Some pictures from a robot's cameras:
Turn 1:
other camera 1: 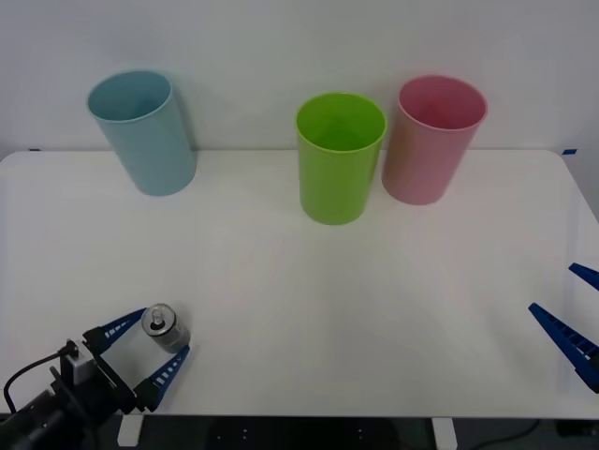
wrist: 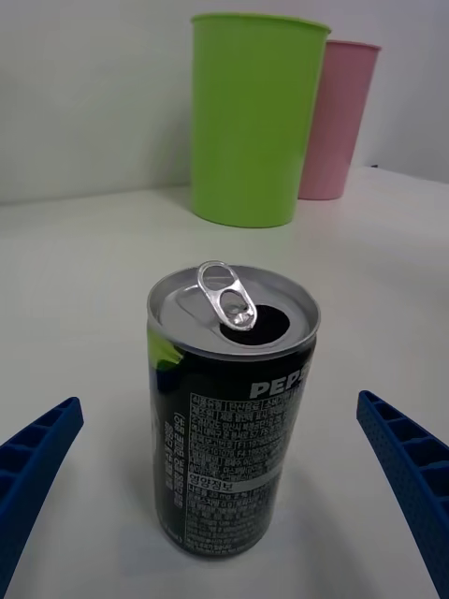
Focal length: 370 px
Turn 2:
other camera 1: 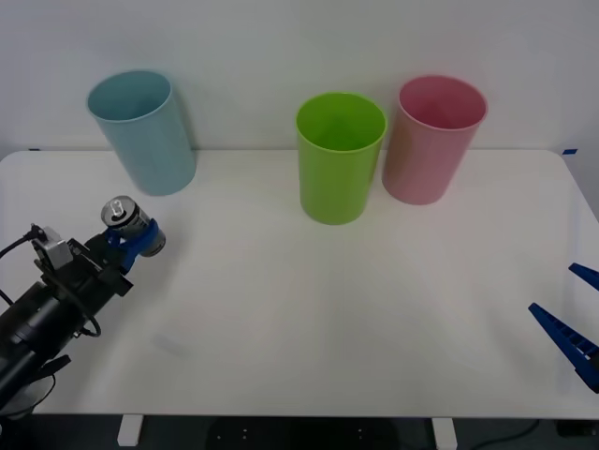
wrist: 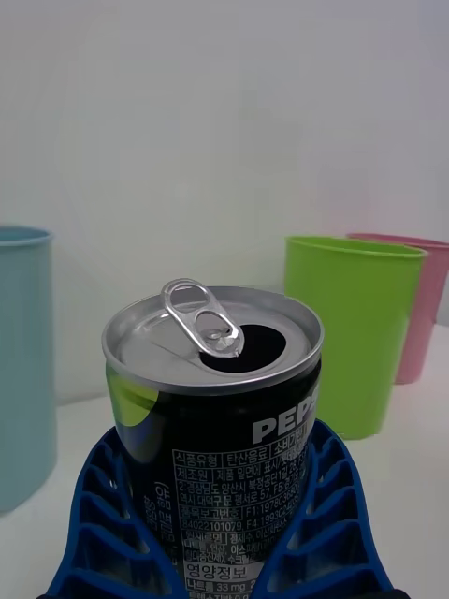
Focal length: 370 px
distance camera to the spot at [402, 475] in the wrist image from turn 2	38 cm
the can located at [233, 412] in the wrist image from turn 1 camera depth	10 cm
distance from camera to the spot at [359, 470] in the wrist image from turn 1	18 cm
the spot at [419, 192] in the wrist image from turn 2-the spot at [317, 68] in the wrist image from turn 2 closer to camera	the spot at [317, 68] in the wrist image from turn 2
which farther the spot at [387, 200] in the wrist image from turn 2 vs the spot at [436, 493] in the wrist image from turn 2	the spot at [387, 200] in the wrist image from turn 2
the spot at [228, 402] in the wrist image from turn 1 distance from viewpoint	10 cm
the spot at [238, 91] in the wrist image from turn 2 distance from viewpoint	48 cm
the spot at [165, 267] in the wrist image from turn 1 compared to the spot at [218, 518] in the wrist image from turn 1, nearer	the spot at [218, 518] in the wrist image from turn 1
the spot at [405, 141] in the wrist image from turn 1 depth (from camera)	96 cm
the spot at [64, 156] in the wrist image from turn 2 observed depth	40 cm
